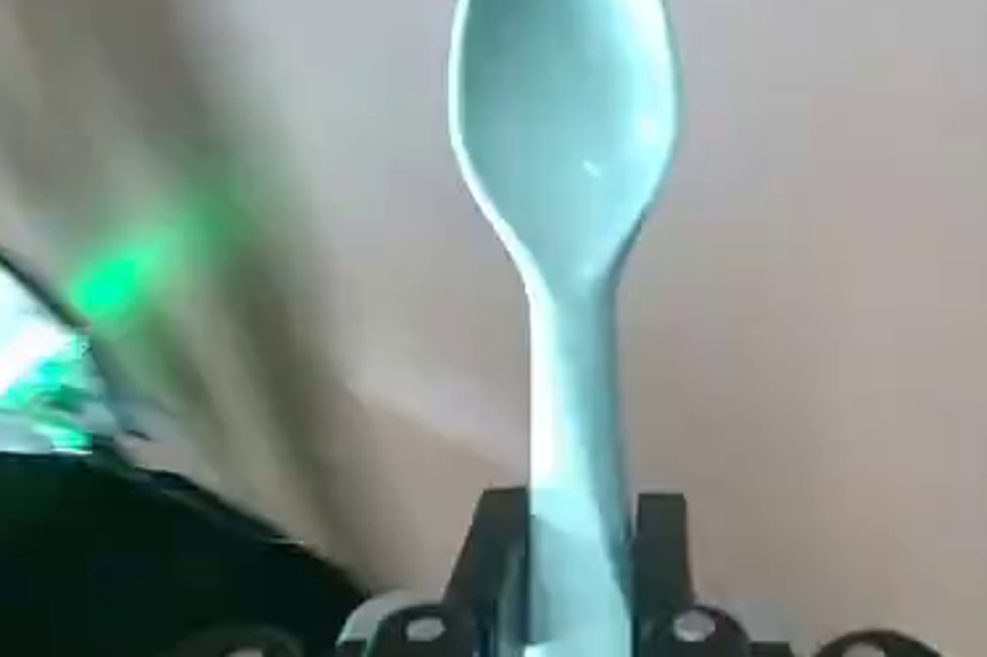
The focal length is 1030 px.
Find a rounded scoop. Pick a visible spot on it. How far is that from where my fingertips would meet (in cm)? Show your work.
Where the fingertips would meet: pixel (588, 539), depth ~ 15.6 cm
Rounded scoop: pixel (563, 77), depth ~ 15.0 cm
Forward = object depth - fingertip depth = 15.0 - 15.6 = -0.6 cm
Right of the fingertips ~ -0.3 cm
Down from the fingertips ~ -7.0 cm
Total distance = sqrt(forward**2 + right**2 + down**2) = sqrt((-0.6)**2 + (-0.3)**2 + (-7.0)**2) = 7.0 cm
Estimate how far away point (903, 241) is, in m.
0.346
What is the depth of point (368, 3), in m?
0.415
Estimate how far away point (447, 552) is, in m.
0.735
